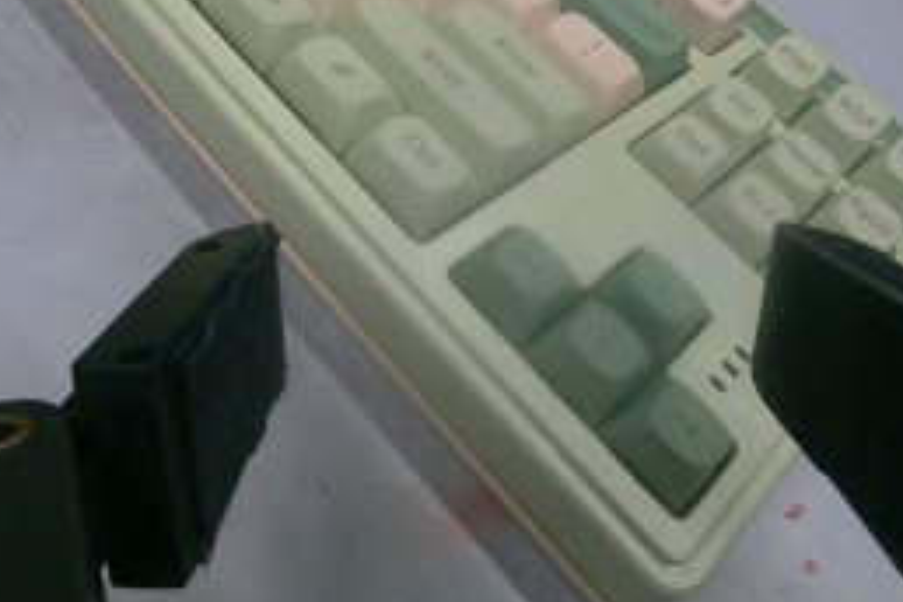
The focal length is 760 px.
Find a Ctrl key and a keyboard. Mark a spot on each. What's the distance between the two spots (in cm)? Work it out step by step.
Ctrl key: pixel (404, 159), depth ≈ 14.1 cm
Keyboard: pixel (484, 85), depth ≈ 15.8 cm
Gap across the image ≈ 2.3 cm
Depth gap = 15.8 − 14.1 = 1.7 cm
Total distance = √(gap across the image² + depth gap²) = √(2.3² + 1.7²) = 2.9 cm
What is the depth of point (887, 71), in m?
0.290
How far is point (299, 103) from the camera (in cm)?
14.8
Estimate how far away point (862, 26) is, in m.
0.305
